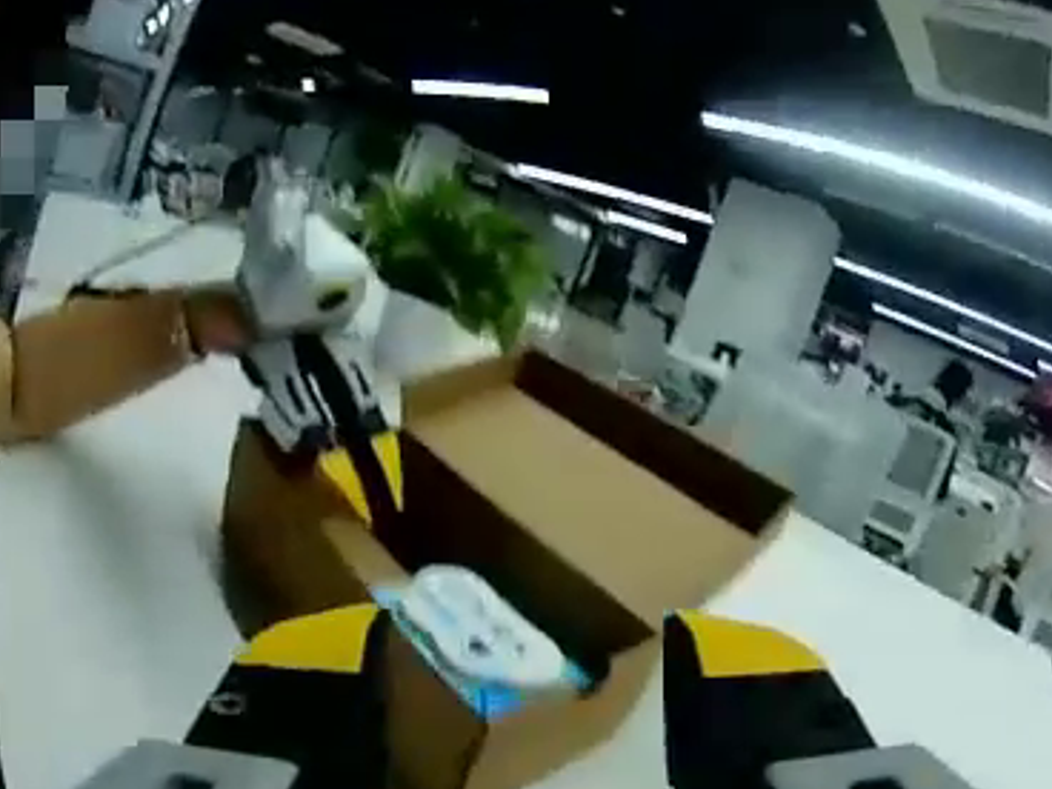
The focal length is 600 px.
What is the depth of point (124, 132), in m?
2.15
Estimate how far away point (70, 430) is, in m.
0.42
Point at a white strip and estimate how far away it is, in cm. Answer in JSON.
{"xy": [910, 170], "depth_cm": 322.6}
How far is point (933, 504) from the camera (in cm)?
201.6
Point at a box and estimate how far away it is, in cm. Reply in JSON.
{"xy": [593, 507], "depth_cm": 43.6}
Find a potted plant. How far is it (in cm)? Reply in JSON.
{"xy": [461, 264], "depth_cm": 94.9}
